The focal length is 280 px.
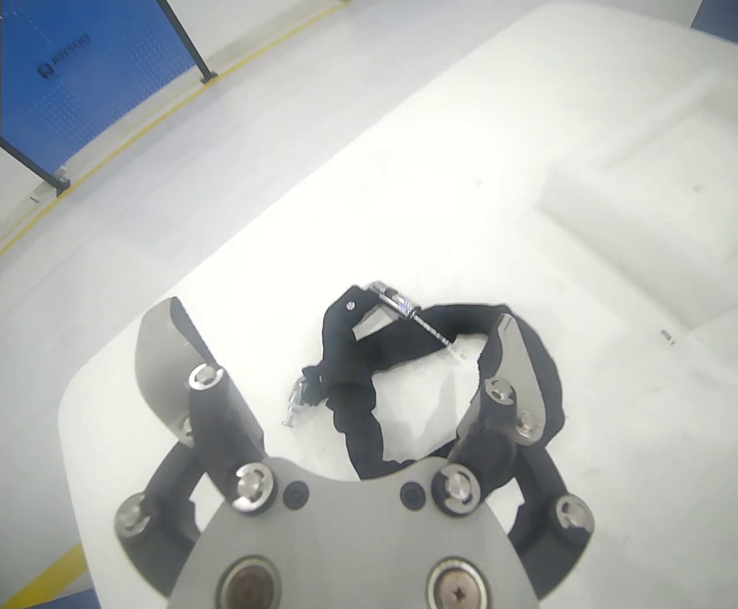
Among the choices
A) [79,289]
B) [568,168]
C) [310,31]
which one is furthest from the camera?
[310,31]

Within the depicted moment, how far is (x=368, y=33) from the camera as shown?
6.151 ft

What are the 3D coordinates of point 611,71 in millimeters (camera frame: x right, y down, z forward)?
(336, -309, 323)

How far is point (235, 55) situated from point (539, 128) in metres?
2.926

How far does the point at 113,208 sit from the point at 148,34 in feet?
4.231

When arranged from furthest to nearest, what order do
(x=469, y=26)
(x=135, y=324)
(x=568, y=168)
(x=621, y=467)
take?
1. (x=469, y=26)
2. (x=135, y=324)
3. (x=568, y=168)
4. (x=621, y=467)

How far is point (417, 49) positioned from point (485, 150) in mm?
1953

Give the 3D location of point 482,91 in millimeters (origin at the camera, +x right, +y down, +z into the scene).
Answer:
(166, -285, 354)

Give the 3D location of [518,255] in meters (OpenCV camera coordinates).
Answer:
(0.143, -0.043, 0.244)

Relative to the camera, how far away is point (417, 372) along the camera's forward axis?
0.223m

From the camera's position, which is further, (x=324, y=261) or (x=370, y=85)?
(x=370, y=85)

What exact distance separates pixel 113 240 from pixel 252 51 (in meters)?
1.961

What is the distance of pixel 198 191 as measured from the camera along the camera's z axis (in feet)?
4.972

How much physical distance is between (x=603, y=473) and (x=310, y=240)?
1.026 ft

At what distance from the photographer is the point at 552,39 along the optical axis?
37.9 centimetres

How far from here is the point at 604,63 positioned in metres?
0.332

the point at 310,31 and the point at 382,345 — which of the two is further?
the point at 310,31

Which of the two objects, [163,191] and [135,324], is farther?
[163,191]

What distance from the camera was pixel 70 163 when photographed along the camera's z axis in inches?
77.68

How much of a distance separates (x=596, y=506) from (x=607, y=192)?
22.2 cm

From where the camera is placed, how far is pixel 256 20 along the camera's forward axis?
2.074 m

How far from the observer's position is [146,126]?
81.33 inches

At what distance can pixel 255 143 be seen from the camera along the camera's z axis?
1.583 metres
